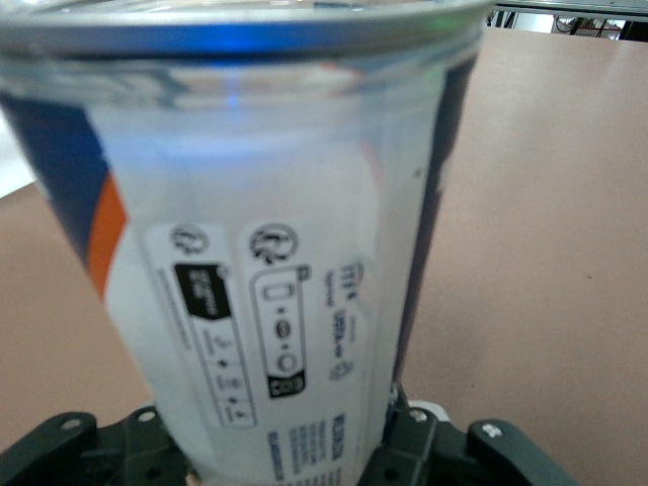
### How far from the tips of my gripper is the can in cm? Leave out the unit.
14

